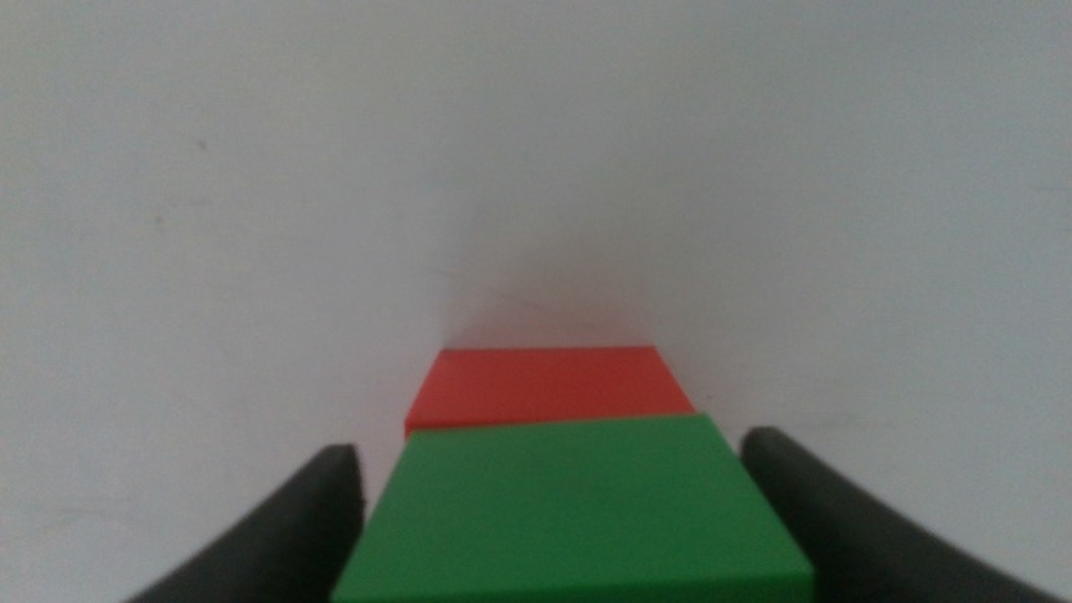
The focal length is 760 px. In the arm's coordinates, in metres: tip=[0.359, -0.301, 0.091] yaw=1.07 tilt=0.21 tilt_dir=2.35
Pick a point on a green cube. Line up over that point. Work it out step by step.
Green cube: pixel (570, 513)
Going straight down, the gripper lands at: (539, 399)
Gap right in the picture ≈ -0.001 m
Gap up in the picture ≈ 0.010 m (measured parallel to the ground, though from here the point appears below the landing spot)
Picture right, in the arm's axes = (cos(yaw), sin(yaw)) = (cos(1.07), sin(1.07)) = (0.480, 0.877)
Picture up, in the arm's axes = (-sin(yaw), cos(yaw)) = (-0.877, 0.480)
Move = gap right · picture right + gap up · picture up = -0.001 · (0.480, 0.877) + 0.010 · (-0.877, 0.480) = (-0.009, 0.004) m
Goal = tip + move = (0.359, -0.301) + (-0.009, 0.004) = (0.350, -0.297) m
Length of the move = √((-0.009)² + 0.004²) = 0.010 m
Lined up before the move (within 0.02 m)? 0.010 < 0.02, so yes
